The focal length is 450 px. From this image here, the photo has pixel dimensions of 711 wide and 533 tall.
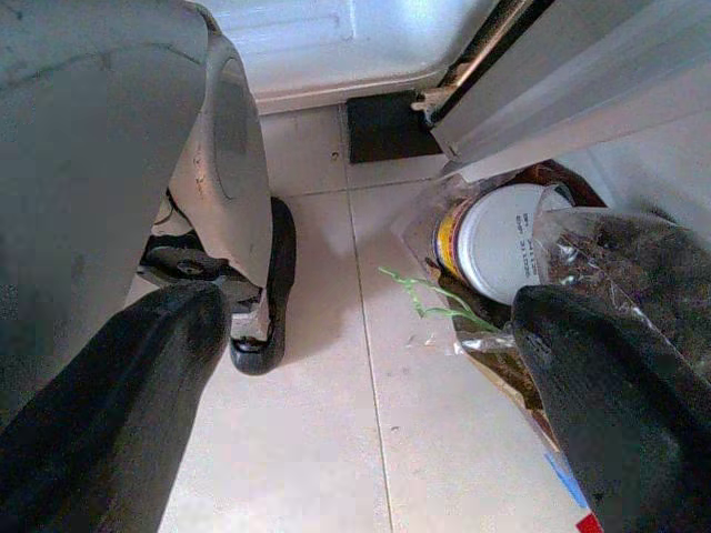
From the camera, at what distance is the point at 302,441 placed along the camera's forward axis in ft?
1.874

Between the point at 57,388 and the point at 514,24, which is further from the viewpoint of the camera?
the point at 514,24

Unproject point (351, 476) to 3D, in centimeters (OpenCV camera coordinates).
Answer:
(-0.5, 27.5, 57.1)

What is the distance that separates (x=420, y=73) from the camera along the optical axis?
0.461 m

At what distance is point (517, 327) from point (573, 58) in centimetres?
16.0

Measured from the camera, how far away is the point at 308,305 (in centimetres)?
57.1

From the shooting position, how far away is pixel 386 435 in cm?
56.7

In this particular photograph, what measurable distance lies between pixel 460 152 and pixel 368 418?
33.9cm

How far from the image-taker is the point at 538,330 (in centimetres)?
9.3

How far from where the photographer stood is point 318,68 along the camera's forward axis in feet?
1.470

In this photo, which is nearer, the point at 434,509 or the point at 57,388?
the point at 57,388

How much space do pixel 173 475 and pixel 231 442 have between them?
54.9cm

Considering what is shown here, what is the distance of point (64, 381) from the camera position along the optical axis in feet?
0.203

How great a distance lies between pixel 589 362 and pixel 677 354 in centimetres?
1.2

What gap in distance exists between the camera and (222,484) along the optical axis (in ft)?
1.893

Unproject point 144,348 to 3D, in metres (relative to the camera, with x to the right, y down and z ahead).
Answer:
(-0.032, 0.013, 0.068)

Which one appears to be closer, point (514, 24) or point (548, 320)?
point (548, 320)

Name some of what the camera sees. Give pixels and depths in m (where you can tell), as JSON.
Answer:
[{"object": "tiled floor", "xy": [333, 443], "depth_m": 0.570}, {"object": "white-lidded tin", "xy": [499, 239]}]
